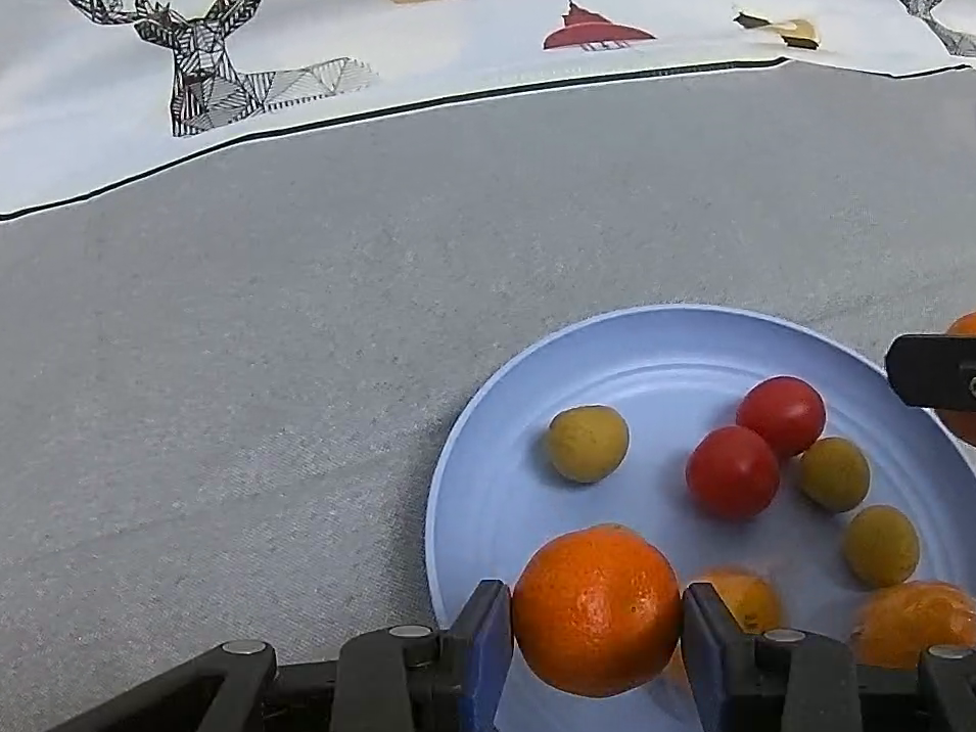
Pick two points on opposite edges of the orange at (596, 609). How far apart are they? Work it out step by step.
Real size: about 3.4 cm
Opposite edges: (592, 527), (601, 697)
Apparent size = sqrt((601 - 592)^2 + (697 - 527)^2) = 170 px
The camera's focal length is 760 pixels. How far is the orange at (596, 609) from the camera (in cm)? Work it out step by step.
Distance = focal length * real size / apparent size = 760 * 3.4 / 170 = 15.2 cm
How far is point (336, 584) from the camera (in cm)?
23.3
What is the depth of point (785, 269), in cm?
35.6
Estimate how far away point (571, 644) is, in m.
0.140
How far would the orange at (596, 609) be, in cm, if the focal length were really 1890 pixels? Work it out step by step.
Distance = focal length * real size / apparent size = 1890 * 3.4 / 170 = 37.8 cm
